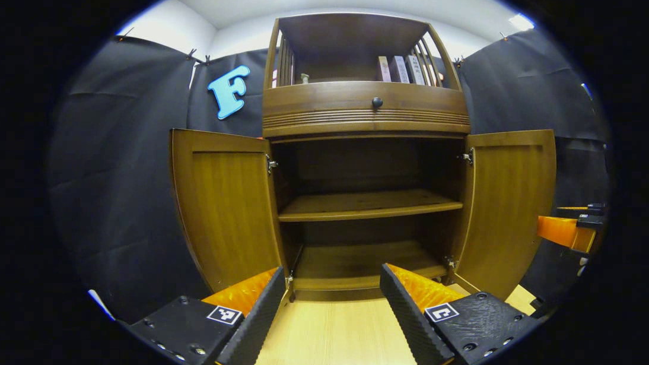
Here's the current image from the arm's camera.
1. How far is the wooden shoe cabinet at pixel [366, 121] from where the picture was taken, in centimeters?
about 39.8 centimeters
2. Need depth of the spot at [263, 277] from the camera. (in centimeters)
about 12.1 centimeters
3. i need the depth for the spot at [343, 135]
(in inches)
about 16.1 inches
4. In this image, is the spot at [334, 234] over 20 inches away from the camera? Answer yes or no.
yes
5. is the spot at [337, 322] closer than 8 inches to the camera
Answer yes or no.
no
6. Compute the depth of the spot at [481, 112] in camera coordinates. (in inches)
about 31.0 inches
